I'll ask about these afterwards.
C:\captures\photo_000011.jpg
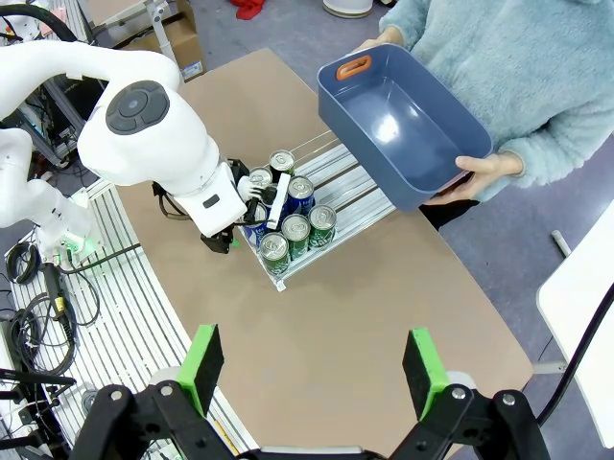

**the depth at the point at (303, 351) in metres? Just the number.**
0.678

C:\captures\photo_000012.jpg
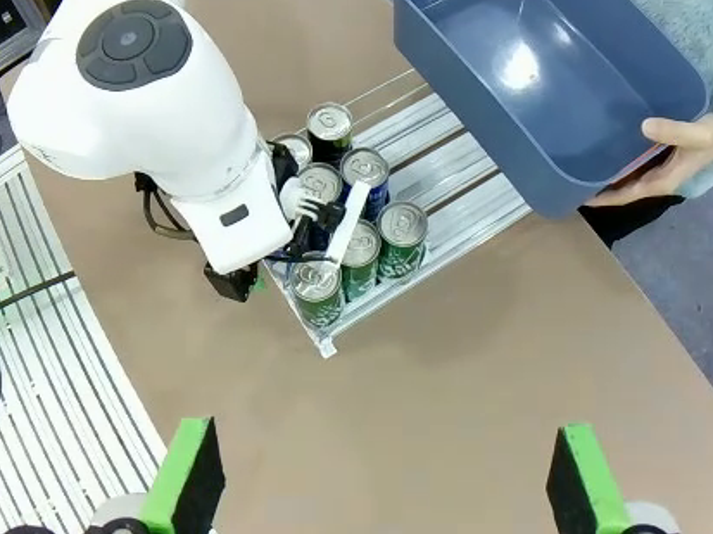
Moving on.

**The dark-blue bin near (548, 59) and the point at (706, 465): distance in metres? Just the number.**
0.528

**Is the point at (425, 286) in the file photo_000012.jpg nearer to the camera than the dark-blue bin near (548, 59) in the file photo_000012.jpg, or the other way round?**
dark-blue bin near (548, 59) in the file photo_000012.jpg

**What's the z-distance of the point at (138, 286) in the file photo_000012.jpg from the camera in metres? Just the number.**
0.757

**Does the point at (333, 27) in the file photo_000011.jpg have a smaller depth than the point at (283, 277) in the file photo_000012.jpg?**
No

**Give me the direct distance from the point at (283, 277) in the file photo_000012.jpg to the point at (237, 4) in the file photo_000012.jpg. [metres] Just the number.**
0.467

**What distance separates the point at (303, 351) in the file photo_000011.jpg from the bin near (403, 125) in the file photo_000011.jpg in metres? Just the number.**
0.486

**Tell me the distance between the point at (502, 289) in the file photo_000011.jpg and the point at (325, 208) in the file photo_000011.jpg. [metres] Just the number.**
1.463

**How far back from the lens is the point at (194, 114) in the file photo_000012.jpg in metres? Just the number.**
0.355

